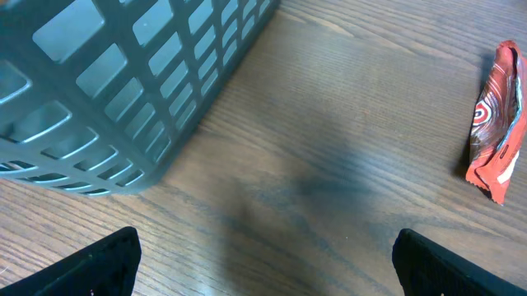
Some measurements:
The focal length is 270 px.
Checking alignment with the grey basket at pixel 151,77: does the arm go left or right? Left
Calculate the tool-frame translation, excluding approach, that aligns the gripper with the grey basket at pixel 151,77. 6.0cm left; 4.4cm up
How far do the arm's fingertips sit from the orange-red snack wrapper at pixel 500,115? 27.2cm
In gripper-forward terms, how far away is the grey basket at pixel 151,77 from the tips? 7.3cm
